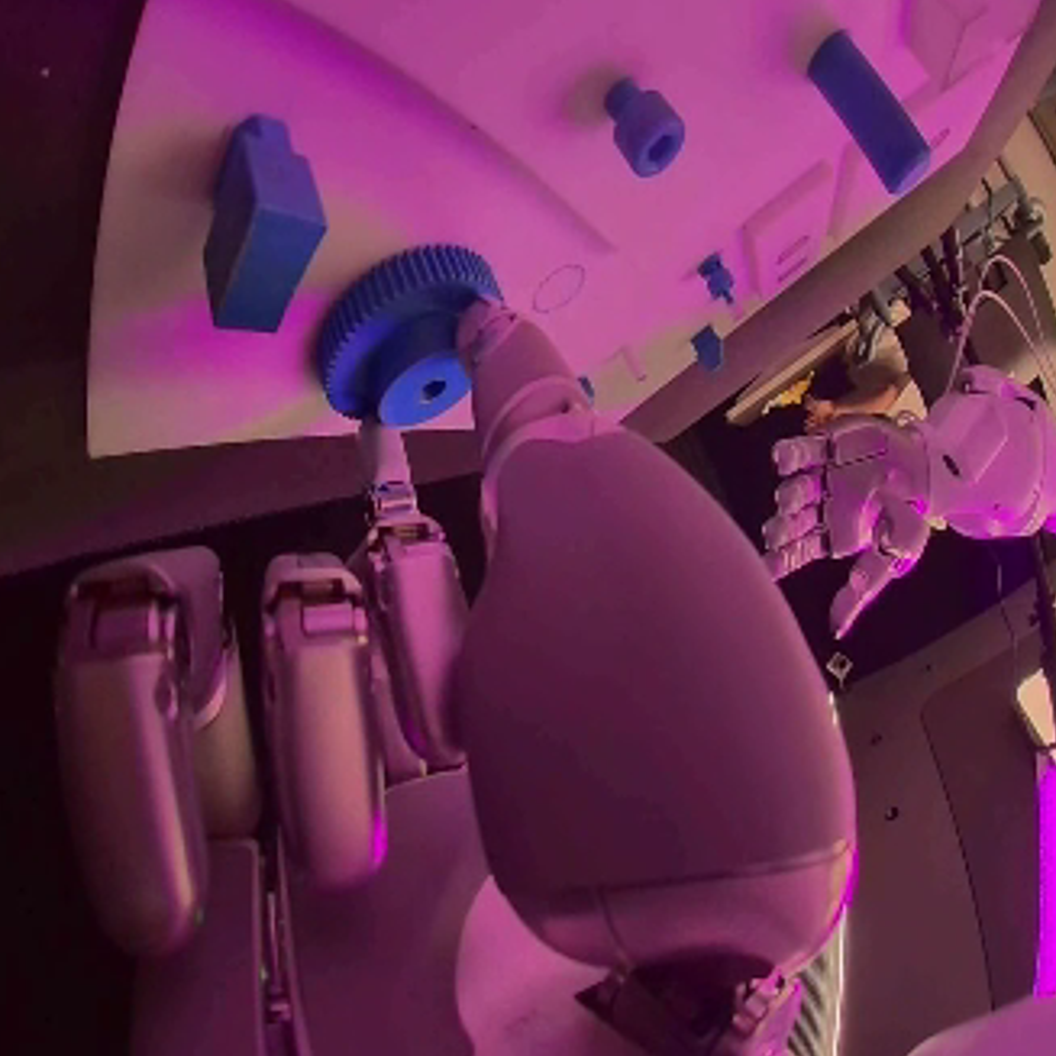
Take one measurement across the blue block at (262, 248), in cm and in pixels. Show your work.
True size ≈ 3.0 cm
Edge pixels: (249, 331), (284, 124)
Apparent size = √((284 − 249)² + (331 − 124)²) = 210 px
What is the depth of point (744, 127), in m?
0.102
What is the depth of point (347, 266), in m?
0.099
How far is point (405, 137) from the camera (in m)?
0.075
